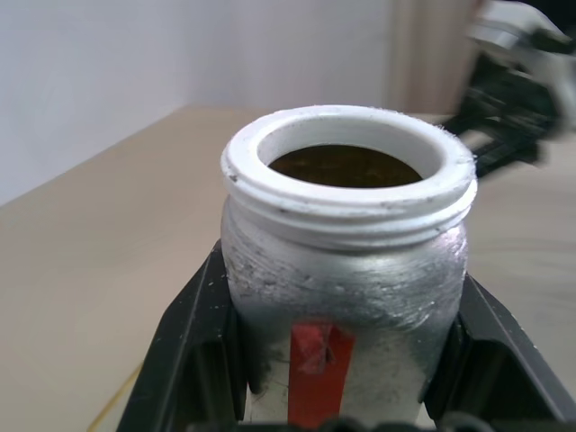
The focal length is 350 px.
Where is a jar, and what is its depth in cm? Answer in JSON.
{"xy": [363, 265], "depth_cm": 5.3}
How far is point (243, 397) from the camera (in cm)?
6.8
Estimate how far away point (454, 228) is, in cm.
5.7
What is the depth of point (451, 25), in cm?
83.2
